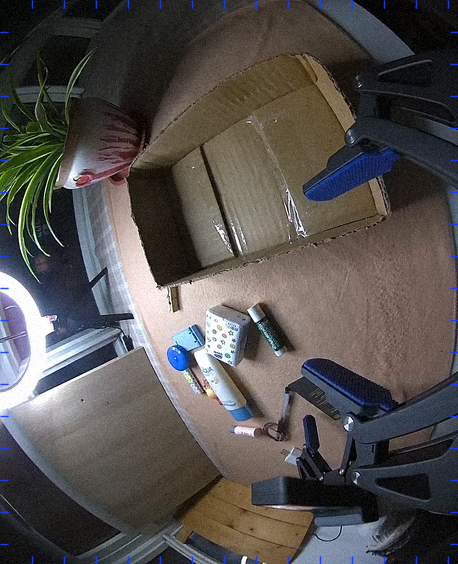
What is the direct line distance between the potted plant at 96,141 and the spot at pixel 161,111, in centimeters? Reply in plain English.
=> Roughly 12.2cm in a straight line.
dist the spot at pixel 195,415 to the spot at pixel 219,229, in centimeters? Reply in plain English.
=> Just about 44.5cm.
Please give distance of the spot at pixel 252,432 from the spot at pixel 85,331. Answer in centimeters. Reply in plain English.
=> Best guess: 47.7cm.
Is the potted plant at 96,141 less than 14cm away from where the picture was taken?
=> no
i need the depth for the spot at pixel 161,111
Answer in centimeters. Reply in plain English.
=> Looks like 25.7cm.
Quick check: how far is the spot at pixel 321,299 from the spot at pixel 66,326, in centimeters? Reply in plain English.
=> roughly 50.4cm
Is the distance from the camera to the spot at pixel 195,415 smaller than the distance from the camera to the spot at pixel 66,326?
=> no
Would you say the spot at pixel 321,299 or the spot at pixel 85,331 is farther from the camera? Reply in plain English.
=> Probably the spot at pixel 85,331.
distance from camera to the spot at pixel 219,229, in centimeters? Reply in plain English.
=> Looks like 25.8cm.
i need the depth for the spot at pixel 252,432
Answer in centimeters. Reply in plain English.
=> Looks like 33.5cm.
